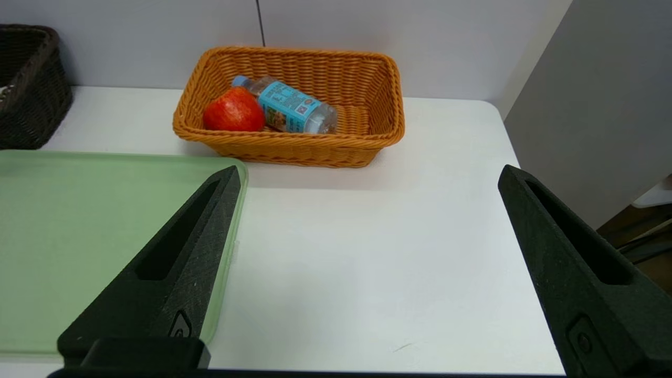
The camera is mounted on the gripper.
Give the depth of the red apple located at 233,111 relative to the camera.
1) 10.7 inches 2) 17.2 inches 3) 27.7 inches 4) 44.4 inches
2) 17.2 inches
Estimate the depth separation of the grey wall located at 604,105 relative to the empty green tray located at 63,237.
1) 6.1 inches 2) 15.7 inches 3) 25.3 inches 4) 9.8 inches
4) 9.8 inches
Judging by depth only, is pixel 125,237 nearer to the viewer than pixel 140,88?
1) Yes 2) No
1) Yes
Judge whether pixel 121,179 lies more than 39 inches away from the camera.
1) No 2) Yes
1) No
